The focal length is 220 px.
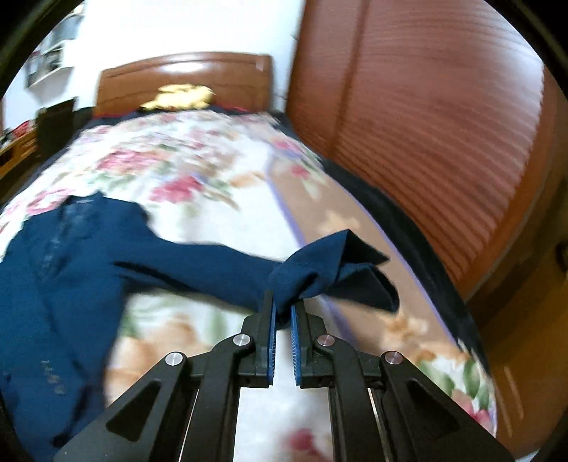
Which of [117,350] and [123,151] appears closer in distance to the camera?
[117,350]

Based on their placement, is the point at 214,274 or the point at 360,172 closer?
the point at 214,274

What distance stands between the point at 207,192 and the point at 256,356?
1.242 feet

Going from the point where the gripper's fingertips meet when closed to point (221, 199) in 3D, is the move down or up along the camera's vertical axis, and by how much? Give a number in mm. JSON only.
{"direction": "up", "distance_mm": 98}

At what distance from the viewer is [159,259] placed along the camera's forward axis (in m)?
0.22

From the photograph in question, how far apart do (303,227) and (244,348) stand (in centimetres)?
29.1

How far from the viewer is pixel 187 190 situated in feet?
1.29

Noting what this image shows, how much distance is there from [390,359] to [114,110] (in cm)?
185.3

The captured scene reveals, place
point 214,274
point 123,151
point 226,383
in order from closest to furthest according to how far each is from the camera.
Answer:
point 226,383 < point 214,274 < point 123,151

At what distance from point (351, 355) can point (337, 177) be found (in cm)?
46.1

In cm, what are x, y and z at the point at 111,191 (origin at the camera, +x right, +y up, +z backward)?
(-36.8, 9.3, -36.9)

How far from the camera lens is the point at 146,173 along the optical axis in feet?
1.43

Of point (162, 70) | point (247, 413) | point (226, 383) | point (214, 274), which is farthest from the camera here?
point (162, 70)

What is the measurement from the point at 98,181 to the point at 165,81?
1229mm

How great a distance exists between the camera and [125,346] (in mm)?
171

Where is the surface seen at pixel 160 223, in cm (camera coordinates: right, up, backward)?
(-19.1, 1.6, -31.4)

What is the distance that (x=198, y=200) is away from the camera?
376 mm

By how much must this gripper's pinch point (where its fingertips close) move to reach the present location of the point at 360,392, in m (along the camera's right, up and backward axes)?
(0.022, -0.009, 0.080)

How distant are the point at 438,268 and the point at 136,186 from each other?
0.58m

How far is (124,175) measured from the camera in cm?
42.4

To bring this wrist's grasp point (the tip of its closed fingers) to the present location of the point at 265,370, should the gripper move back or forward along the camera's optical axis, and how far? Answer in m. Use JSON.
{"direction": "back", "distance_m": 0.066}

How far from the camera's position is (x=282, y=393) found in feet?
0.54

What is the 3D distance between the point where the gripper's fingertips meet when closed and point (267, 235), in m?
0.21

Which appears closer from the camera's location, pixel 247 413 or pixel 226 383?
pixel 226 383

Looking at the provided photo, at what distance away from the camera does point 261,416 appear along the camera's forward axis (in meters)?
0.14

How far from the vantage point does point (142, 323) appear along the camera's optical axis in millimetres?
196

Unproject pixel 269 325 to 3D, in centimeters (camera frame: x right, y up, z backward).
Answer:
(-0.5, -3.6, -8.3)
